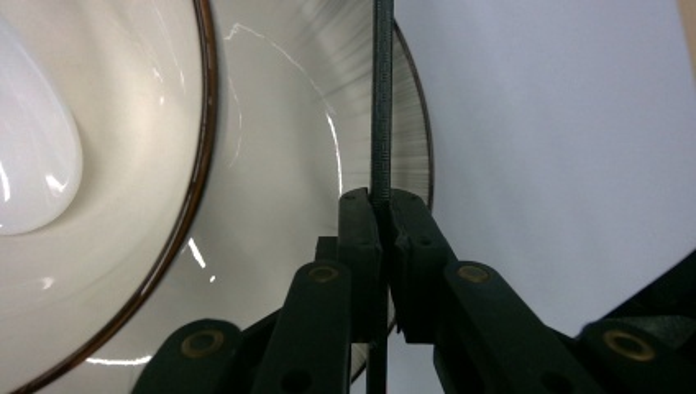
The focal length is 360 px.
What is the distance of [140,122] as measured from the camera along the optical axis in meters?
0.104

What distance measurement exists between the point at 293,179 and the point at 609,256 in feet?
0.506

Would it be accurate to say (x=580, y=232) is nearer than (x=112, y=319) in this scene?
No

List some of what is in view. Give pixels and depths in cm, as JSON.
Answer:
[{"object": "bowl", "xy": [123, 164], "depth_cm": 10.4}, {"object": "black chopstick", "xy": [381, 99], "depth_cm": 8.3}]

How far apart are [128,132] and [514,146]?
0.142 metres

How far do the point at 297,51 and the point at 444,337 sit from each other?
0.094m

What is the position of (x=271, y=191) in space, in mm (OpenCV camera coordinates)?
(-26, -2, 125)

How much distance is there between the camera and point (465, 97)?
0.467 feet

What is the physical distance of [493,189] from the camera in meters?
0.151

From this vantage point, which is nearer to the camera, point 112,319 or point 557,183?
point 112,319

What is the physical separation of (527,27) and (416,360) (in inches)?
5.80

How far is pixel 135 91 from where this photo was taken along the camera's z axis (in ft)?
0.333

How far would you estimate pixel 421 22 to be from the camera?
0.443ft

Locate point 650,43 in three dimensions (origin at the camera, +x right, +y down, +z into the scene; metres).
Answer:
(0.135, -0.068, 0.158)

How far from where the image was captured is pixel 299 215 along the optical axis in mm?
128

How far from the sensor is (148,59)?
0.101 meters

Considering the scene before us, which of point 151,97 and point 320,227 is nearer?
point 151,97

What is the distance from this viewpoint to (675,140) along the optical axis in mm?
167
